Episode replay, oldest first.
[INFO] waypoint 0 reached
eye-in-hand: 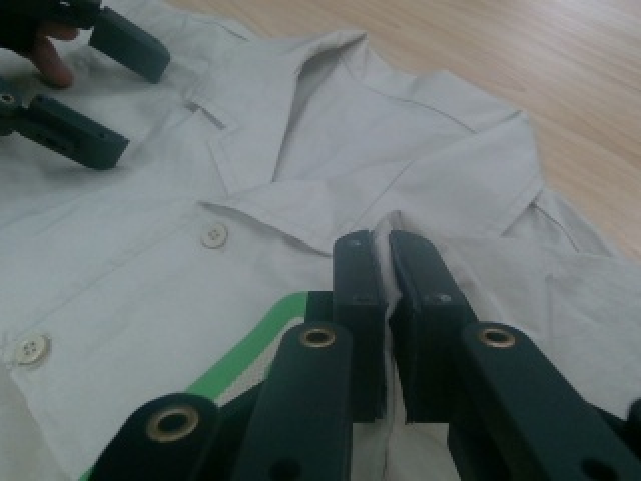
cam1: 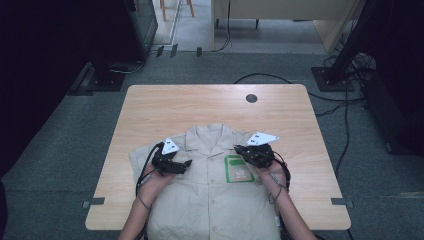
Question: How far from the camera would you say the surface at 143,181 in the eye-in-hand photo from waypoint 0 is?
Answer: approx. 20.8 centimeters

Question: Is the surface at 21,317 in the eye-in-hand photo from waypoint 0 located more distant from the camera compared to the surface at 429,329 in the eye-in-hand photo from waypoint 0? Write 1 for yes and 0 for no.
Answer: 1

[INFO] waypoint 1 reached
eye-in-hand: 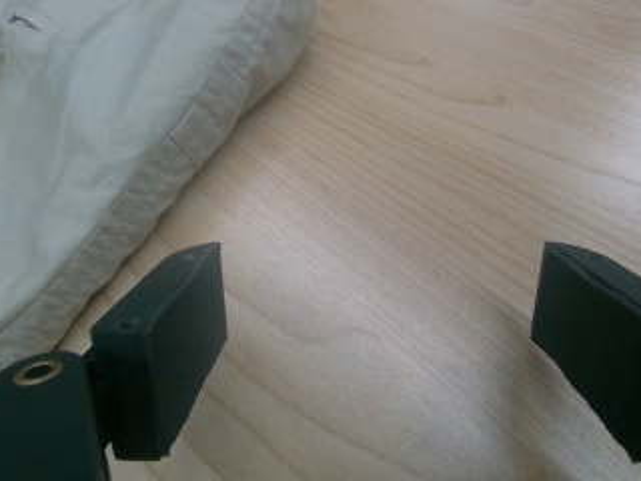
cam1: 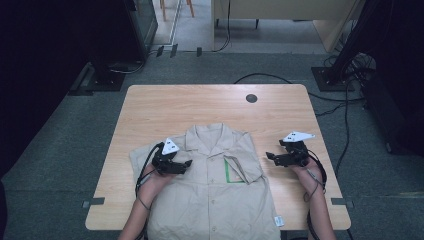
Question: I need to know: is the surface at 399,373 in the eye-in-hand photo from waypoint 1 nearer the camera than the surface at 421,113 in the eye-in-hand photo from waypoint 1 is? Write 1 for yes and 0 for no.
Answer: 1

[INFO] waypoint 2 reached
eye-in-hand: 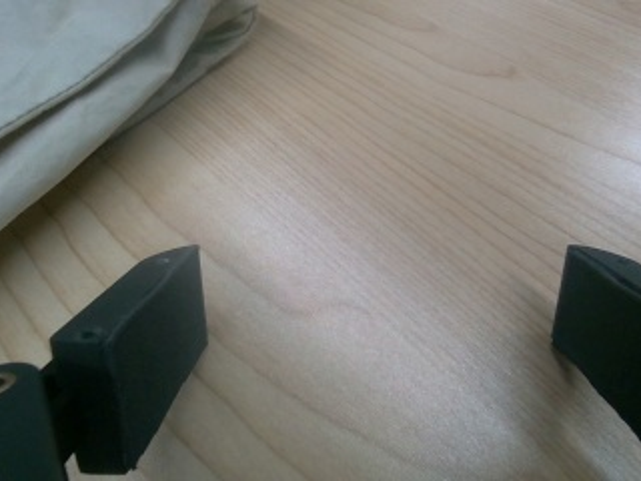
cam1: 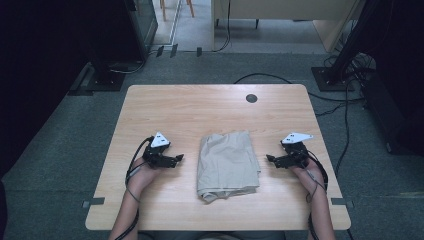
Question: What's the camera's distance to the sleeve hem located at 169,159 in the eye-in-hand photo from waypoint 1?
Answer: approx. 12.2 centimeters

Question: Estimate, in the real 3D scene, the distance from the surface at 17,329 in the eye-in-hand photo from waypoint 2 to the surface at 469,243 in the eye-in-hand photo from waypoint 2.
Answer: approx. 11.1 centimeters

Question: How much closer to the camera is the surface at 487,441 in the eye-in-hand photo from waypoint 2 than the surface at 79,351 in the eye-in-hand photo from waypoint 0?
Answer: 6.8 centimeters

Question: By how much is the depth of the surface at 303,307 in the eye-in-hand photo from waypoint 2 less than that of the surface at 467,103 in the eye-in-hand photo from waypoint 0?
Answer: 10.9 centimeters

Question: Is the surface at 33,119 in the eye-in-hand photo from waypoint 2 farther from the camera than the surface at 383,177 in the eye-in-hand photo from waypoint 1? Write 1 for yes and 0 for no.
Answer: 0

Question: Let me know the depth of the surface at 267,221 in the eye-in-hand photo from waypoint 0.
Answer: approx. 17.4 centimeters

